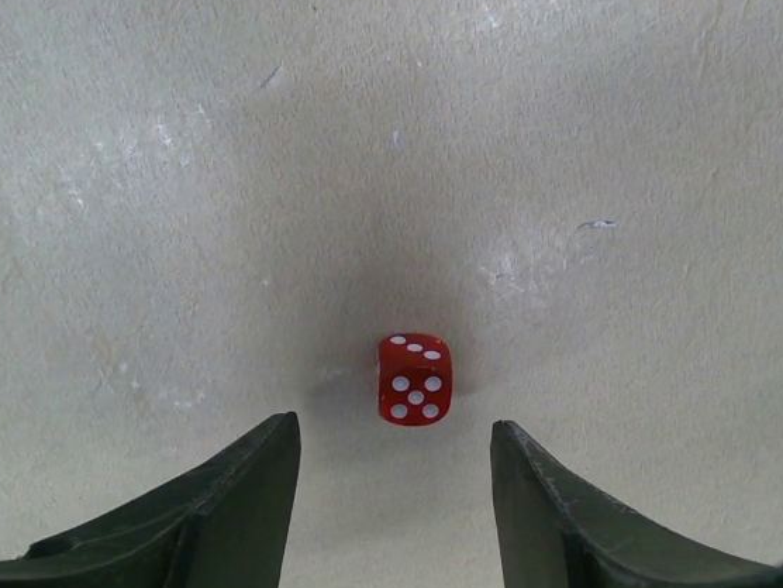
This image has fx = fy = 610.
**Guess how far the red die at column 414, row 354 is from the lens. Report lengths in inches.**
around 5.8 inches

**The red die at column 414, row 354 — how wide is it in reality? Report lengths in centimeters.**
around 1.7 centimeters

